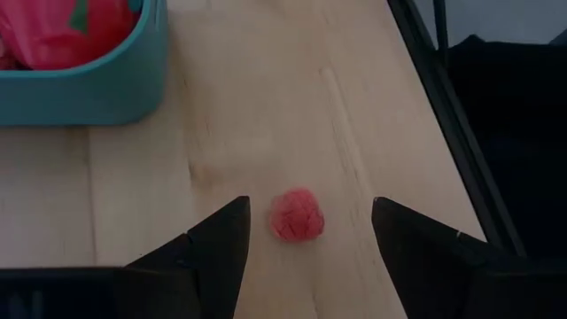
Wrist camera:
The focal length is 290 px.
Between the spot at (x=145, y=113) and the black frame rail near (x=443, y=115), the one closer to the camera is the spot at (x=145, y=113).
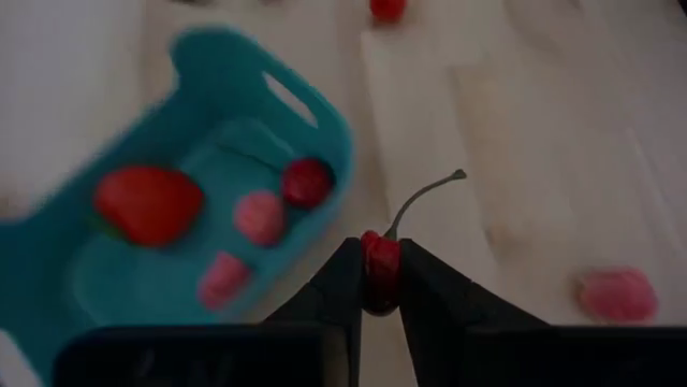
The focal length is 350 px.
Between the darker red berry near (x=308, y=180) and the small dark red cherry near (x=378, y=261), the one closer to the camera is the small dark red cherry.
